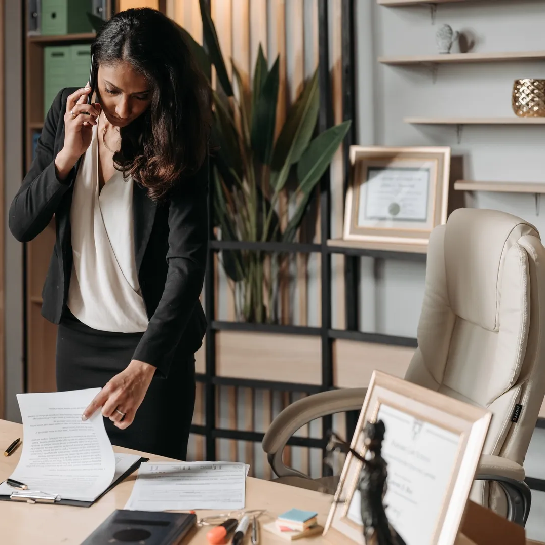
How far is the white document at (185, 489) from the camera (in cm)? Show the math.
Edge pixels: (133, 487), (245, 485)
Actual size ~ 20.9 cm
Size in pixels = sqrt((245 - 133)**2 + (487 - 485)**2) = 112 px
Focal length ~ 770 px
Distance = focal length * actual size / size in pixels = 770 * 20.9 / 112 = 143.7 cm
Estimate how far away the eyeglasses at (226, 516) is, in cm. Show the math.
Edge pixels: (196, 522), (263, 513)
Actual size ~ 11.5 cm
Size in pixels = sqrt((263 - 196)**2 + (522 - 513)**2) = 68 px
Distance = focal length * actual size / size in pixels = 770 * 11.5 / 68 = 130.2 cm
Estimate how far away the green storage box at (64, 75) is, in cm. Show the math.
Edge pixels: (44, 47), (44, 116)
Actual size ~ 30.1 cm
Size in pixels = 116 - 47 = 69 px
Distance = focal length * actual size / size in pixels = 770 * 30.1 / 69 = 335.9 cm
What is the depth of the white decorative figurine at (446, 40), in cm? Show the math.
Edge pixels: (446, 23), (446, 53)
Actual size ~ 11.1 cm
Size in pixels = 53 - 23 = 30 px
Distance = focal length * actual size / size in pixels = 770 * 11.1 / 30 = 284.9 cm
